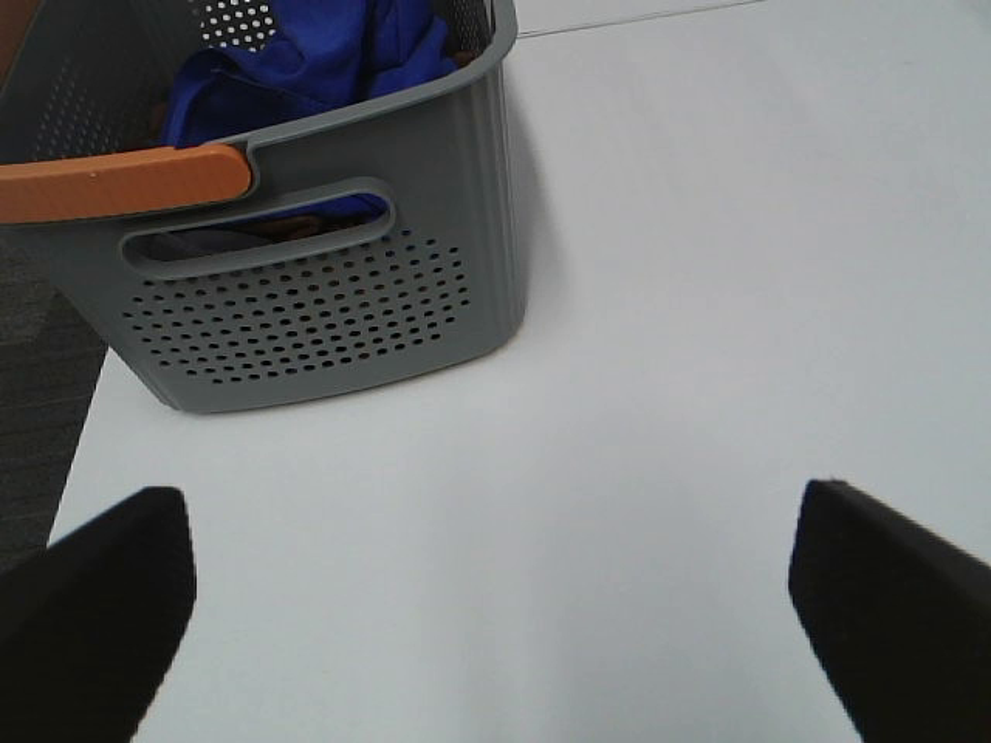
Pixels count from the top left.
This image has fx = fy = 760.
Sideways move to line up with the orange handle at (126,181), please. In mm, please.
141 millimetres to the left

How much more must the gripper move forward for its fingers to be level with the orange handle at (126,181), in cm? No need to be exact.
21 centimetres

